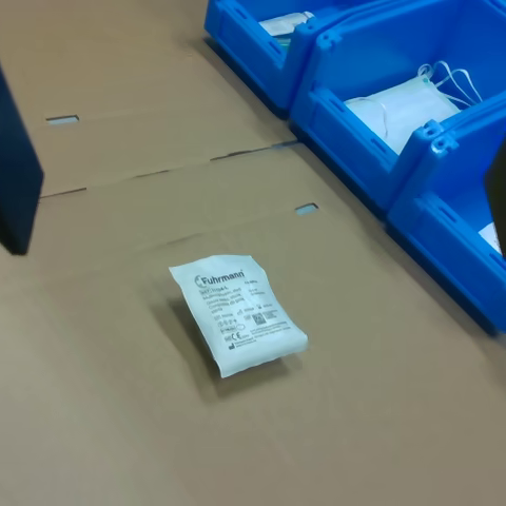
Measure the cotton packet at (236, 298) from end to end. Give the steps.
True size ≈ 8.6 cm
Opposite edges: (215, 255), (267, 362)
Size in the image = √((267 - 215)² + (362 - 255)²) = 119 px
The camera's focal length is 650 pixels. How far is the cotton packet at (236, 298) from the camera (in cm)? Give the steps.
Depth = focal length · true size / size in the image = 650 · 8.6 / 119 = 47.0 cm
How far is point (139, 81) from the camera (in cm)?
63.3
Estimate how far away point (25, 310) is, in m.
0.416
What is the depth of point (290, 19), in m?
0.778
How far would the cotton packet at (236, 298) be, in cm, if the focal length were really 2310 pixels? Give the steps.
Depth = focal length · true size / size in the image = 2310 · 8.6 / 119 = 166.9 cm
